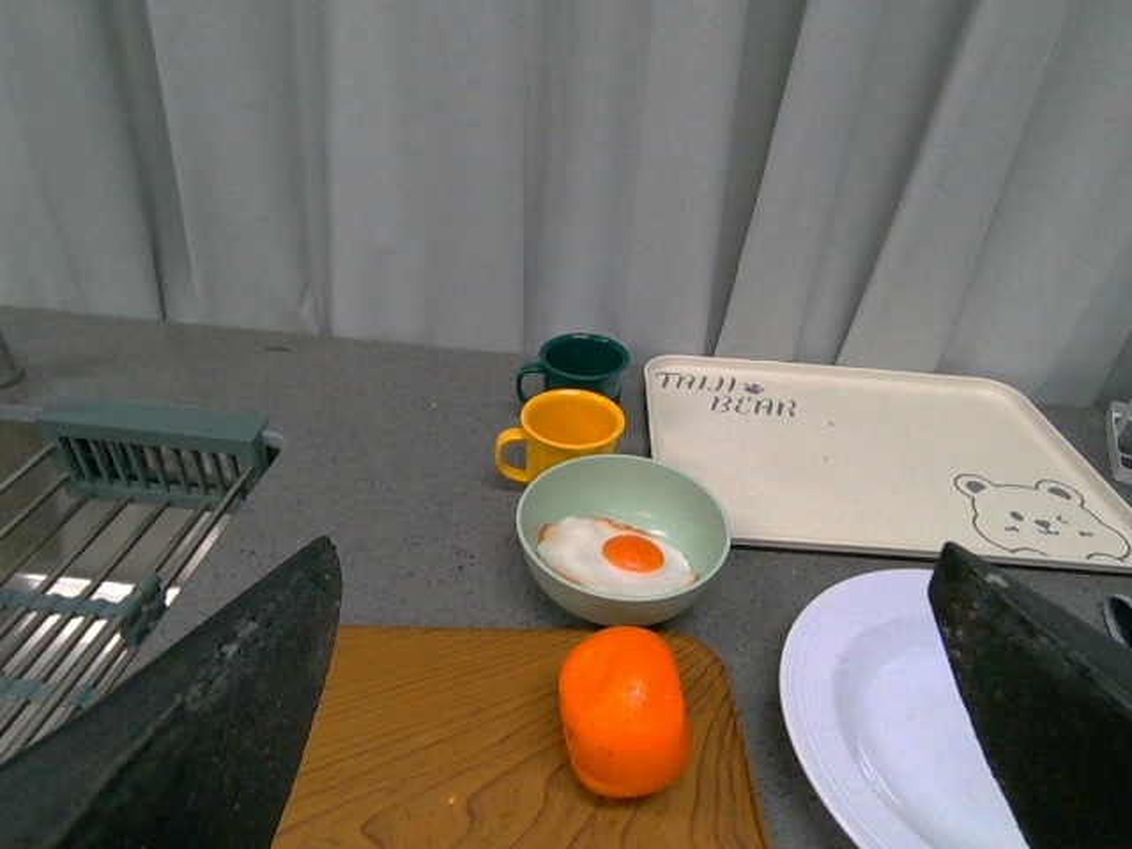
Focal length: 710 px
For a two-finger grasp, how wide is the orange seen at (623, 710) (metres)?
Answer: 0.056
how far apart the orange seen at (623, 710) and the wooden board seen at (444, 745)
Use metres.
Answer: 0.103
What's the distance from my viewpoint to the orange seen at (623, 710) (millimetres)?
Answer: 307
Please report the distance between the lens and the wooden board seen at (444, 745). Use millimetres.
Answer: 352
